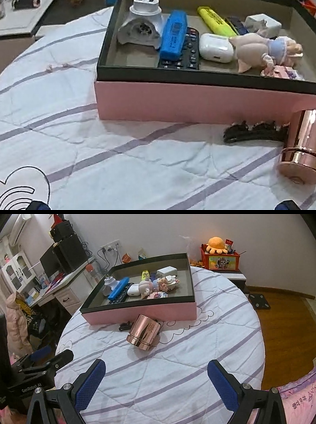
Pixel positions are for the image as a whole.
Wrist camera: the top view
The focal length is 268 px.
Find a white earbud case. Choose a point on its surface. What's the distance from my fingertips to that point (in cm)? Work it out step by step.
Where the fingertips would meet: pixel (159, 195), depth ≈ 13.1 cm
White earbud case: pixel (215, 48), depth ≈ 29.6 cm
Forward = object depth - fingertip depth = 29.6 - 13.1 = 16.5 cm
Right of the fingertips ≈ 6.5 cm
Down from the fingertips ≈ -12.4 cm
Total distance = √(forward² + right² + down²) = √(16.5² + 6.5² + (-12.4)²) = 21.6 cm
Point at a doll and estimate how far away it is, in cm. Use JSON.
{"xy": [262, 51], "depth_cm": 27.5}
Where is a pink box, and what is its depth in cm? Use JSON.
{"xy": [210, 105], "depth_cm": 23.3}
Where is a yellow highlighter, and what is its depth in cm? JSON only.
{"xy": [214, 19], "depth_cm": 35.2}
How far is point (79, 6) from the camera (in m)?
1.035
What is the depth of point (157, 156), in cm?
22.1
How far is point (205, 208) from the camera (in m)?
0.195
